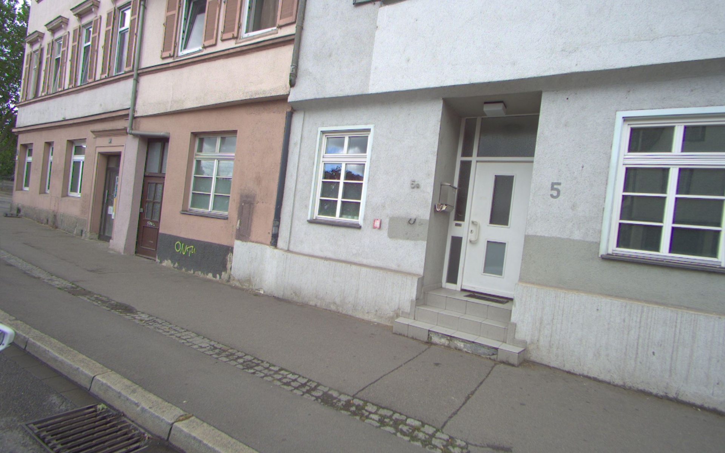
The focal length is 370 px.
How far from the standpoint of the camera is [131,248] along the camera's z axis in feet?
32.4

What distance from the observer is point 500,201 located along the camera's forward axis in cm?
729

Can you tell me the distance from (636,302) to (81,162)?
591 inches

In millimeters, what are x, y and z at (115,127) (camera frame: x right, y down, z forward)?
(-7012, -2952, 10503)

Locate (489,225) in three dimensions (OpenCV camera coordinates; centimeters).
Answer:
(204, -17, 607)

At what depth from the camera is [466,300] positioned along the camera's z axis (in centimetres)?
597

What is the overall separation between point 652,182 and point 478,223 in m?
2.34

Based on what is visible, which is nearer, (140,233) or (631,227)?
(631,227)

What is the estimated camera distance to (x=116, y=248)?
999 cm

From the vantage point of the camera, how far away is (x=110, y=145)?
1061 centimetres

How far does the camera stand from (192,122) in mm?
8669

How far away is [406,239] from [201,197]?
528 centimetres

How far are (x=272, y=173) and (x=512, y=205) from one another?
442 cm

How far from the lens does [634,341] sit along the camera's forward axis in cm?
410

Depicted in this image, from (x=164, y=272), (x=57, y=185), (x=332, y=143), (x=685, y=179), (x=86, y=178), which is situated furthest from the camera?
(x=57, y=185)

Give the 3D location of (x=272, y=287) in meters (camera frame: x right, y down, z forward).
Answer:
(-1.73, 0.92, 7.07)

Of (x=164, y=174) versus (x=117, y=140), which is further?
(x=117, y=140)

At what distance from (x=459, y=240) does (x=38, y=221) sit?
15.1m

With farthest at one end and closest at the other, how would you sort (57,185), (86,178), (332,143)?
(57,185)
(86,178)
(332,143)

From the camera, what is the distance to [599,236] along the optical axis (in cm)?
449

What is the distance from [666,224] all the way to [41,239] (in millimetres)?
13818

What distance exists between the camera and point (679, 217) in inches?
164

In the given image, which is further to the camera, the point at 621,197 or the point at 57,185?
the point at 57,185
